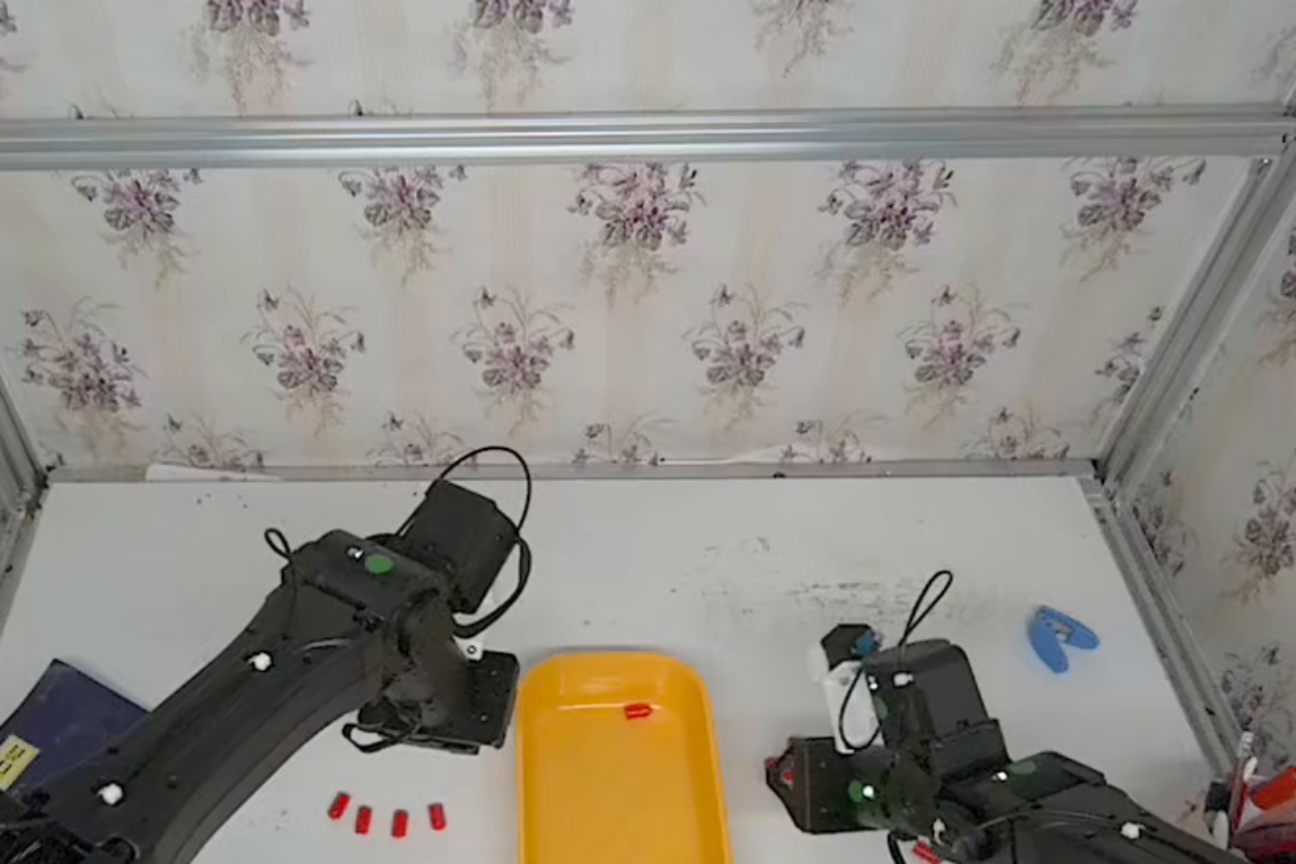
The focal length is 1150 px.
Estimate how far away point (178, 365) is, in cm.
116.0
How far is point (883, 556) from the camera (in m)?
1.18
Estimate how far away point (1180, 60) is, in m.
0.95
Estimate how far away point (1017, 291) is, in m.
1.12
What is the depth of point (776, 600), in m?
1.13
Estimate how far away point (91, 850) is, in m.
0.47
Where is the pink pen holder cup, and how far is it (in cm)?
(1282, 822), 86.1 cm
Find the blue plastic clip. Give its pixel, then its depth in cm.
(1047, 626), 108.4 cm
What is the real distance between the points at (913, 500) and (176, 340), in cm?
78.2
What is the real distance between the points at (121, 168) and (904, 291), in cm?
73.4
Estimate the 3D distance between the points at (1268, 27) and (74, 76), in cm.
96.7
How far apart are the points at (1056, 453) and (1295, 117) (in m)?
0.41
